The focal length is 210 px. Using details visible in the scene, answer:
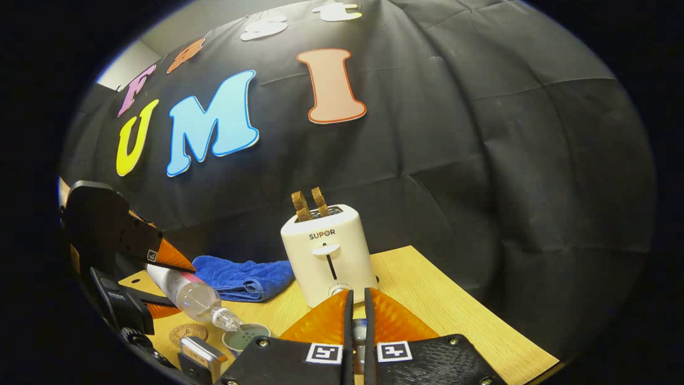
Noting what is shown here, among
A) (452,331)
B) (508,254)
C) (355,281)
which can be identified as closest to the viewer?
(452,331)

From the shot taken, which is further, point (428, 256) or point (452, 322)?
point (428, 256)

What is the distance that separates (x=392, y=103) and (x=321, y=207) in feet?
1.376

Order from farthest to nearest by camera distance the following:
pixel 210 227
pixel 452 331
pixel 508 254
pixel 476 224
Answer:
pixel 210 227 → pixel 476 224 → pixel 508 254 → pixel 452 331

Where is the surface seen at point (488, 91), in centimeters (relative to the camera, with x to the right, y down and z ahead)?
(33.4, -27.9, 31.6)

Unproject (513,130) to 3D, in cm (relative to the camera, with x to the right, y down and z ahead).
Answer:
(35.7, -15.7, 28.5)

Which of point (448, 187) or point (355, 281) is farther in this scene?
point (448, 187)

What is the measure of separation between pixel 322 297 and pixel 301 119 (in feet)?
1.588

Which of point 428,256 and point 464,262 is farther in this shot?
point 428,256

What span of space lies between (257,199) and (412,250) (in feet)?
1.427

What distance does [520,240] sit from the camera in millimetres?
290

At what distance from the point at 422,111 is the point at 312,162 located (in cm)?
34.7

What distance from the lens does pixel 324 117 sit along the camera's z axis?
51.9 cm

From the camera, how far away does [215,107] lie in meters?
0.470

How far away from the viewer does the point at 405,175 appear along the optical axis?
1.724 ft

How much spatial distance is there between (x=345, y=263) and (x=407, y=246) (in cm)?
31.7

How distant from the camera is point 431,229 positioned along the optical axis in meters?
0.492

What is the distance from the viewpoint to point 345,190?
1.727 ft

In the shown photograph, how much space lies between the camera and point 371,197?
52.9cm

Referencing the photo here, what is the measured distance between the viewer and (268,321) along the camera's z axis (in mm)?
246

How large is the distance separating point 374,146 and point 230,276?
0.550 m

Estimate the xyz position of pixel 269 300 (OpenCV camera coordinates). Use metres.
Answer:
(-0.149, 0.241, 0.325)

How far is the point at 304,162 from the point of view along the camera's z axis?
0.514 m
